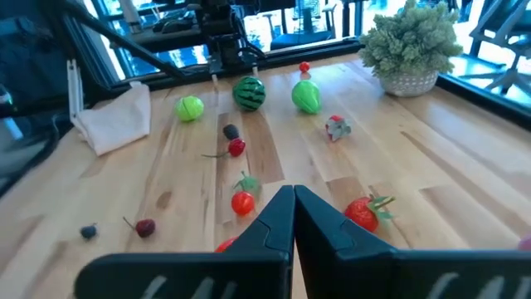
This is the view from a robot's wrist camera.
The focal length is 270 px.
Question: From the camera's view, to sweep the strawberry @ [362, 212] away from the gripper, do you sweep to the right?
Answer: Yes

Question: From the camera's view, does putting your hand on the left side of the strawberry @ [362, 212] and pushing move the strawberry @ [362, 212] toward the red tomato @ [242, 203]?
Answer: No

Question: Would it be wrong to say the gripper is to the right of the red tomato @ [242, 203] in the wrist camera image?
Answer: No

